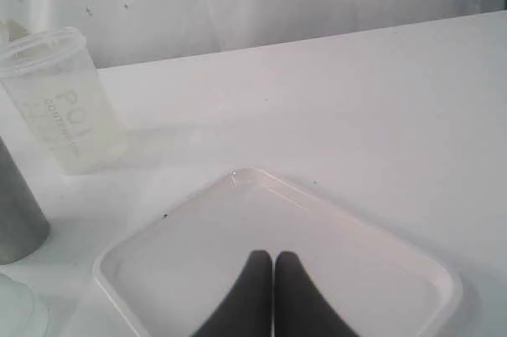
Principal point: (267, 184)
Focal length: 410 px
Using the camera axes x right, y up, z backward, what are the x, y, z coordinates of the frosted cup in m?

[-0.212, 0.087, -0.436]

